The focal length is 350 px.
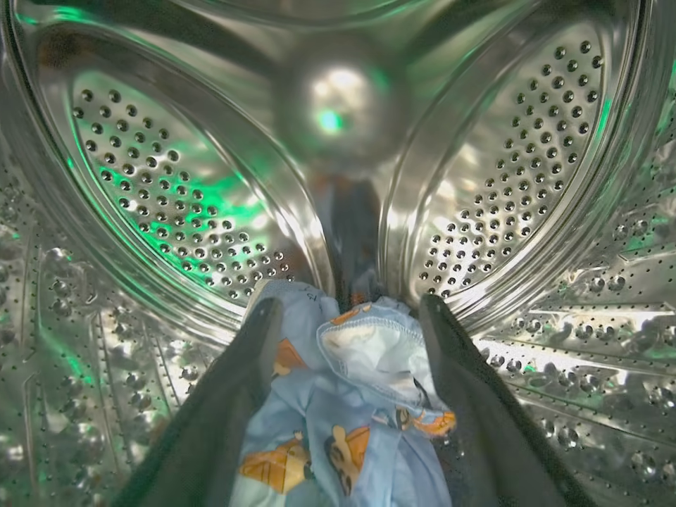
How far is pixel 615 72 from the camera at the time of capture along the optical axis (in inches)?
10.39

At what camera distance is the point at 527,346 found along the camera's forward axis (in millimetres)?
327

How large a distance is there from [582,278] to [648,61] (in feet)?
0.630

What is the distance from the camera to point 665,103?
0.252 m

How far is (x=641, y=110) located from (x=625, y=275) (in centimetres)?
14.2

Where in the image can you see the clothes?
[348, 393]

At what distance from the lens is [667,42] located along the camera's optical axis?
0.782ft

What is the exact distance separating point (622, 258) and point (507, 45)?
0.689 ft

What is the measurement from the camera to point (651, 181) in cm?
26.8

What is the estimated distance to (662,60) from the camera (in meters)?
0.245

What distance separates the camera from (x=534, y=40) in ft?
0.886

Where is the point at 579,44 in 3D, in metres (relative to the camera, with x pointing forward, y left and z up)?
(0.266, -0.202, 0.176)

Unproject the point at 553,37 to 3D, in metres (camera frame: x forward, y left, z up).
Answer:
(0.266, -0.179, 0.180)

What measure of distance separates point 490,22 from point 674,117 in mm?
167

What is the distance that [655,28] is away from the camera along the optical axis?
0.790ft
